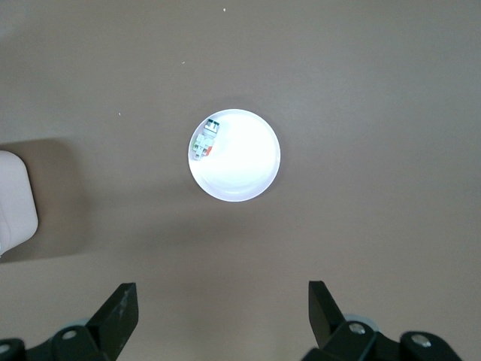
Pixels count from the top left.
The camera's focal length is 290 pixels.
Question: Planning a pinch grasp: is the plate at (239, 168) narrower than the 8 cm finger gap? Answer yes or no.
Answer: No

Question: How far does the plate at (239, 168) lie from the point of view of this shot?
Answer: The camera is 59.7 cm from the plate at (239, 168).

